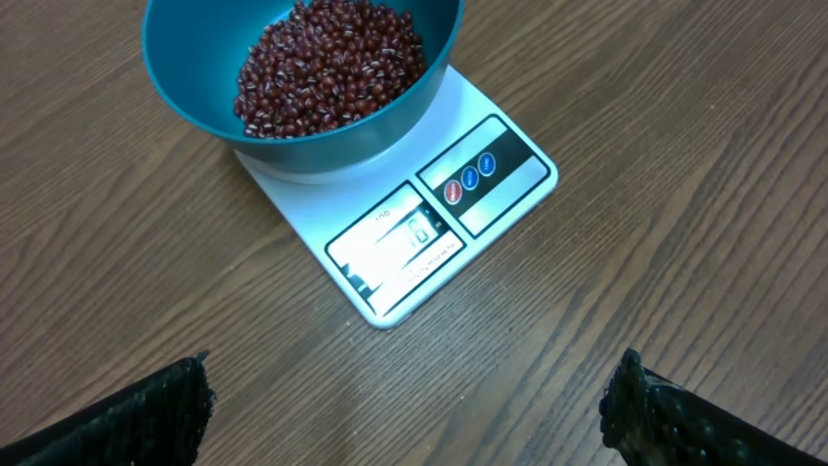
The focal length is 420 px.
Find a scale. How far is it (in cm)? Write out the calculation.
Pixel: (395, 218)
Opposite edges: (308, 247), (488, 99)
Apparent size = √((488 - 308)² + (247 - 99)²) = 233 px
Physical size ≈ 15.1 cm
Depth = focal length × physical size / apparent size = 420 × 15.1 / 233 = 27.2 cm
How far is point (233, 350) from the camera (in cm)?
25.6
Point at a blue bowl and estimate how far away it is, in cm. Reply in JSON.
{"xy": [199, 33], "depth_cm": 24.8}
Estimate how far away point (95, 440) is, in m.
0.064
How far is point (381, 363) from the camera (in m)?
0.247
